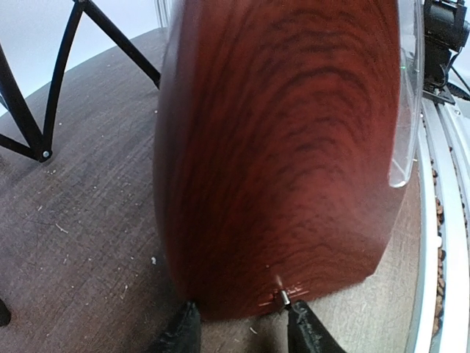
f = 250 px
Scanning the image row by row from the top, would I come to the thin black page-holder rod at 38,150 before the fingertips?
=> yes
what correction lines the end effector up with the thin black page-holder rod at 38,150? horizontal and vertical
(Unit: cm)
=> 20.8 centimeters to the left / 3.9 centimeters up
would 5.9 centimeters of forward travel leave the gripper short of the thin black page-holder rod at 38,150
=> yes
